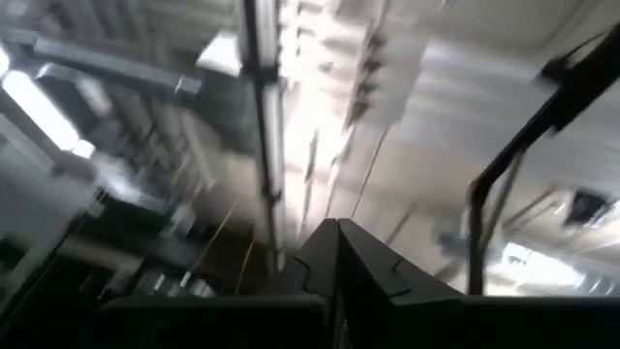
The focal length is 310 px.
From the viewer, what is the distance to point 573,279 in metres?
3.04

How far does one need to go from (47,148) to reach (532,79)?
407.4cm

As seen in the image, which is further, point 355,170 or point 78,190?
point 78,190

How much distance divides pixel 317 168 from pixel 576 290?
2.88 meters

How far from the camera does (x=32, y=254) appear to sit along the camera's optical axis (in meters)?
3.43

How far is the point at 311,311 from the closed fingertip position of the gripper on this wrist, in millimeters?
76

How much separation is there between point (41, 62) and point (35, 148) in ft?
4.06

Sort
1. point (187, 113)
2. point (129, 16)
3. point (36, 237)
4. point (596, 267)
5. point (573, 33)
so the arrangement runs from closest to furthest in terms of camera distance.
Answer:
1. point (573, 33)
2. point (129, 16)
3. point (187, 113)
4. point (596, 267)
5. point (36, 237)

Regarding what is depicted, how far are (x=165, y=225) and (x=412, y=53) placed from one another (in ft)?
11.59

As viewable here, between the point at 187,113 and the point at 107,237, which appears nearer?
the point at 187,113

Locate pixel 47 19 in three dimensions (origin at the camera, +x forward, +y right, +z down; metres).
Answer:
(2.170, -1.846, -1.103)

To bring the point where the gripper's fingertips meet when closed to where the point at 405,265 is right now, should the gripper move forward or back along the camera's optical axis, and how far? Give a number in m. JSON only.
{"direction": "back", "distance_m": 0.039}

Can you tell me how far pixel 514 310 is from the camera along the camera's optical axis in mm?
35

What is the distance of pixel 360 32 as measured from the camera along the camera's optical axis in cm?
160.8

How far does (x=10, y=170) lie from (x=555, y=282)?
5527 mm

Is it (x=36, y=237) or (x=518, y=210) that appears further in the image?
(x=36, y=237)

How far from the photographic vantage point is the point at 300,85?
1.97m

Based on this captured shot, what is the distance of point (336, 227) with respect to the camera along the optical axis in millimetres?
97

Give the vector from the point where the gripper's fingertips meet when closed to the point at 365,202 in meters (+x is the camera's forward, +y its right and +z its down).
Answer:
(2.762, 0.479, 0.203)

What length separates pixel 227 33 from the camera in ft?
6.00

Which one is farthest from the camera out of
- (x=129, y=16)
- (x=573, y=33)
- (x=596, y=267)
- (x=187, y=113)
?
(x=596, y=267)

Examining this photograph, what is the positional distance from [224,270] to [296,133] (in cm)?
234.5

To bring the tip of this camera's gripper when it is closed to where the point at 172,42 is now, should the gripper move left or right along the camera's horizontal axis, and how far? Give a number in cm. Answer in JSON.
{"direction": "left", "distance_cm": 90.2}

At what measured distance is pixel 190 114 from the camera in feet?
8.01

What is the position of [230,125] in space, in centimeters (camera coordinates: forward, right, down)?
(242.2, -63.4, -40.4)

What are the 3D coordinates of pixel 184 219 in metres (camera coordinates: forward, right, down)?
(3.919, -1.599, 0.522)

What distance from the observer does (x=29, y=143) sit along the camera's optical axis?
302.3 centimetres
